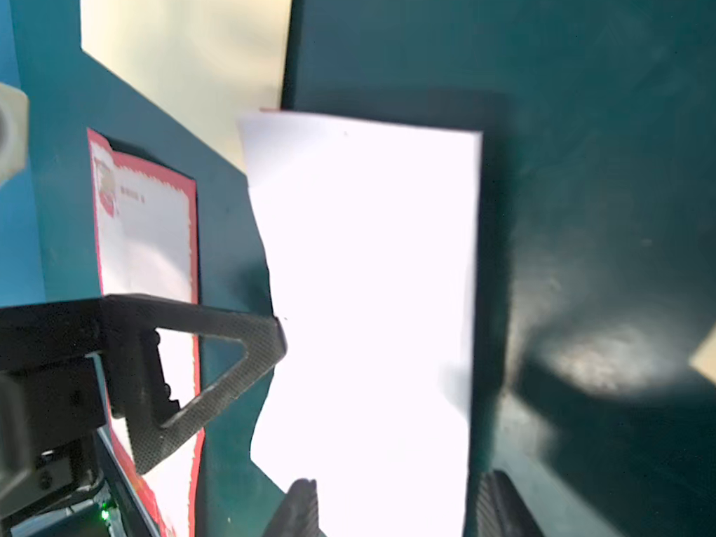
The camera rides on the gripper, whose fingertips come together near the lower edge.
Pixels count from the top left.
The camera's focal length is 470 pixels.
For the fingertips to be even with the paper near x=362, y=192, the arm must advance 6 centimeters.
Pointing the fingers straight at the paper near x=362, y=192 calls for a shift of 1 centimeter to the left and 4 centimeters up.
